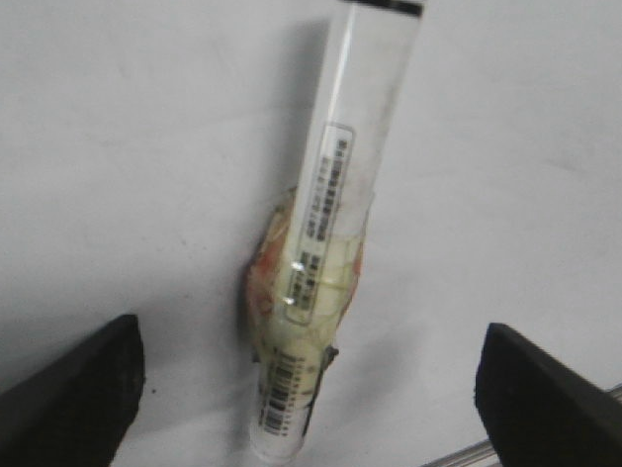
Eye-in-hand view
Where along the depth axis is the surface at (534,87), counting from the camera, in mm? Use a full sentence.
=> The z-distance from the camera to the surface at (534,87) is 125 mm.
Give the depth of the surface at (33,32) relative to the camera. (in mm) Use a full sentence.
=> Relative to the camera, the surface at (33,32) sits at a depth of 86 mm.
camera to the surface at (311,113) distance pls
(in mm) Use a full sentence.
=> The estimated depth of the surface at (311,113) from the camera is 108 mm.
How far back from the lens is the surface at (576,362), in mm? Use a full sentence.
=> The surface at (576,362) sits 191 mm from the camera.
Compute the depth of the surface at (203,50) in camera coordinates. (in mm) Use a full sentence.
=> The estimated depth of the surface at (203,50) from the camera is 96 mm.
